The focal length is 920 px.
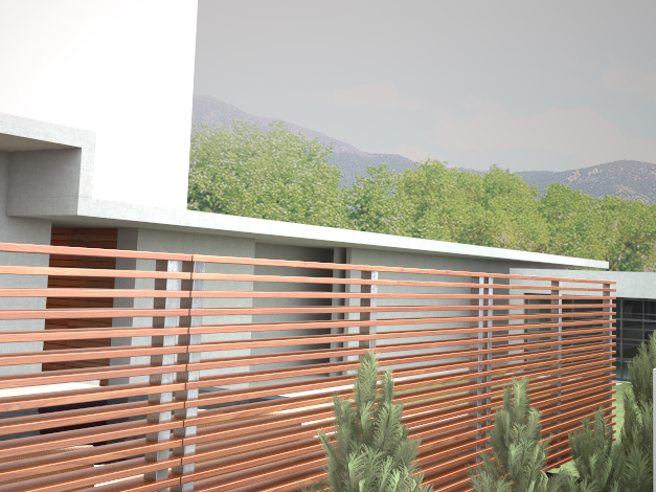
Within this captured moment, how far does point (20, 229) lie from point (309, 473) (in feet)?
30.4

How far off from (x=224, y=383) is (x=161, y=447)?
1.65 feet

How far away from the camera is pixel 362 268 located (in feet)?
18.9

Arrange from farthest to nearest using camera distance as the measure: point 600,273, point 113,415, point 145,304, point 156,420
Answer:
point 600,273, point 145,304, point 156,420, point 113,415

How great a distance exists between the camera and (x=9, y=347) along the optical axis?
1334 cm

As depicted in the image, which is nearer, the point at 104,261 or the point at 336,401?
the point at 336,401

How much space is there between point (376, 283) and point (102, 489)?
2387 mm

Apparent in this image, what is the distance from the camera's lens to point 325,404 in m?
10.5

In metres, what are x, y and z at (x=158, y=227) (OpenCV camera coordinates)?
(-2.81, -0.30, 15.23)

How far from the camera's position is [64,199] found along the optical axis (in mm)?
12537

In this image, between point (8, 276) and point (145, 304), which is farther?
point (145, 304)

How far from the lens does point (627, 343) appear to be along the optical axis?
949 inches

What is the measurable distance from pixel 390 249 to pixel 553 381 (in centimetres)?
1326

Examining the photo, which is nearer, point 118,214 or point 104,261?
point 118,214

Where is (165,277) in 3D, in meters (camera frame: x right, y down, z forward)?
(-0.74, 0.15, 4.24)

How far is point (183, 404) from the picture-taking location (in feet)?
14.3

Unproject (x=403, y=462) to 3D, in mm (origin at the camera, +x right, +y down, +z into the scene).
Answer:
(336, 966, 4262)

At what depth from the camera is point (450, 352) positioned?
276 inches

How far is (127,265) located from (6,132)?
15.2 ft

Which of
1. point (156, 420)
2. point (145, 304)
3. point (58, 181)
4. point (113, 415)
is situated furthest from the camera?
point (145, 304)

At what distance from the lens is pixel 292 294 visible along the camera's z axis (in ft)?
16.8

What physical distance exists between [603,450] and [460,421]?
1196 millimetres

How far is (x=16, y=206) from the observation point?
1306 centimetres
